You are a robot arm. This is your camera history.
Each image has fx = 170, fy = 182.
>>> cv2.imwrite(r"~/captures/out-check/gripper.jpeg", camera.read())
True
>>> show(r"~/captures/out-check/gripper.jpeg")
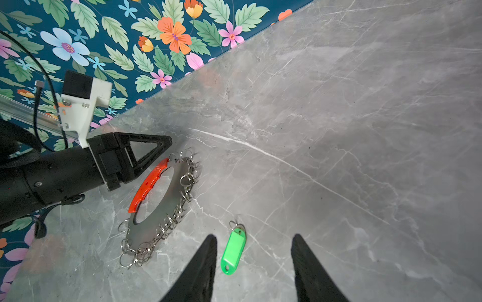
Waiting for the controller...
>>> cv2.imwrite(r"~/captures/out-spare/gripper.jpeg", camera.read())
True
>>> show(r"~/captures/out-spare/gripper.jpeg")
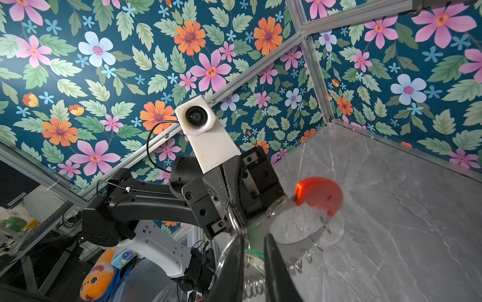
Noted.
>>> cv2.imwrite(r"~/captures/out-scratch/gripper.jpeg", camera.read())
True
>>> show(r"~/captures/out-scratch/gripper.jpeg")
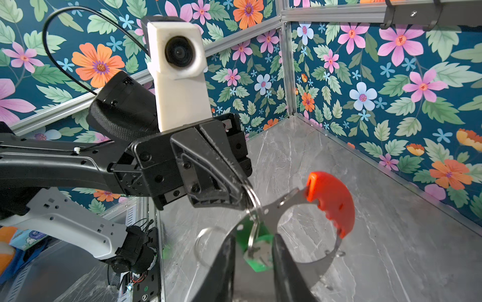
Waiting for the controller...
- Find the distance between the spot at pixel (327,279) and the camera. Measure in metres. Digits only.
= 0.388
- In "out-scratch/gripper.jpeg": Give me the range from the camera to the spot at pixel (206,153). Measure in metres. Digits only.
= 0.122
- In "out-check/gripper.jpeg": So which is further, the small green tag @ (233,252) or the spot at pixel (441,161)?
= small green tag @ (233,252)
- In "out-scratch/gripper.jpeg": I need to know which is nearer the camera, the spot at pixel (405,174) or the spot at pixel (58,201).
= spot at pixel (58,201)
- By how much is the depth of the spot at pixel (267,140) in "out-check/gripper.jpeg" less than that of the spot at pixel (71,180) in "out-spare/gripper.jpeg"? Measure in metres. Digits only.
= 0.365
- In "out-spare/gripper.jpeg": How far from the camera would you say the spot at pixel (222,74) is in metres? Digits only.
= 0.652
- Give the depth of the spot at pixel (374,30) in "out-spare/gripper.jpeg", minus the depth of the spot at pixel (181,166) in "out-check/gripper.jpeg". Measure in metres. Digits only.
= 0.143
